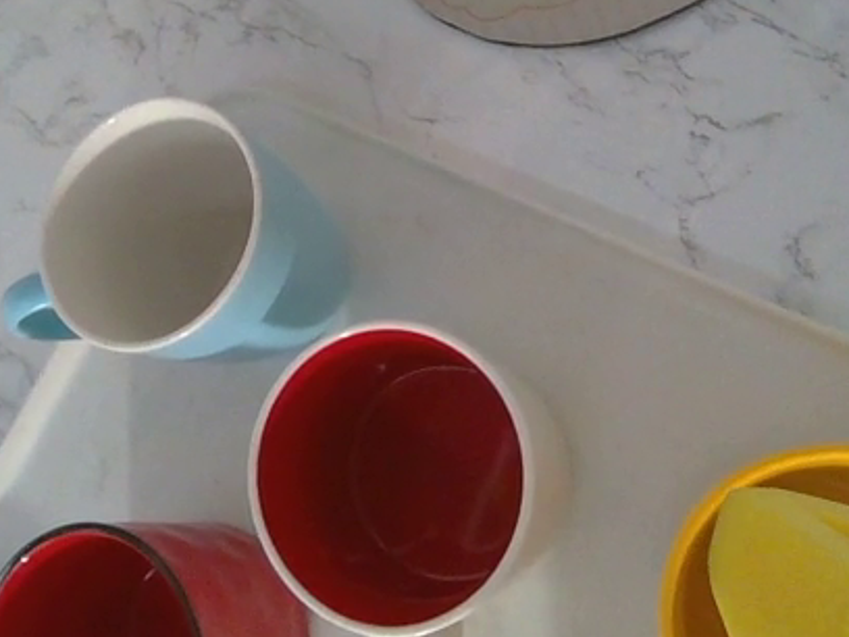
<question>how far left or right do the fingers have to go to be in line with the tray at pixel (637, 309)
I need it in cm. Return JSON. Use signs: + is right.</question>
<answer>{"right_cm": 11.5}</answer>
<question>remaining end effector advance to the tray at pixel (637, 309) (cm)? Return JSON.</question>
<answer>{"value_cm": 17.7}</answer>
